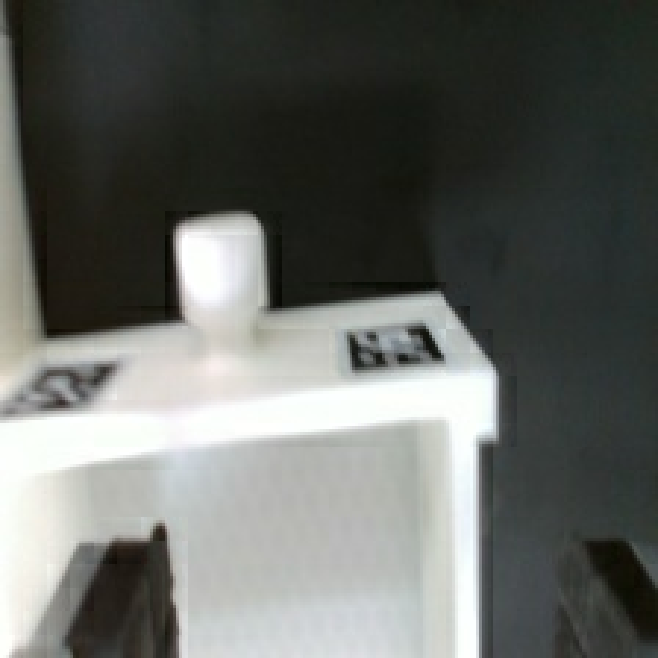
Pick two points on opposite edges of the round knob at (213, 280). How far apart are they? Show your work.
Actual size ≈ 1.9 cm
Edges: (176, 283), (264, 278)
Size in the image = √((264 - 176)² + (283 - 278)²) = 88 px
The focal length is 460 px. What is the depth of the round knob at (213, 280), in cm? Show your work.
Depth = focal length · actual size / size in the image = 460 · 1.9 / 88 = 9.9 cm
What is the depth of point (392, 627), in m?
0.151
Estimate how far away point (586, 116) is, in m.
0.128
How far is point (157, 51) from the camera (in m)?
0.123
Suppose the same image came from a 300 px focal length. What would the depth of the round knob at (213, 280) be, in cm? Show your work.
Depth = focal length · actual size / size in the image = 300 · 1.9 / 88 = 6.5 cm
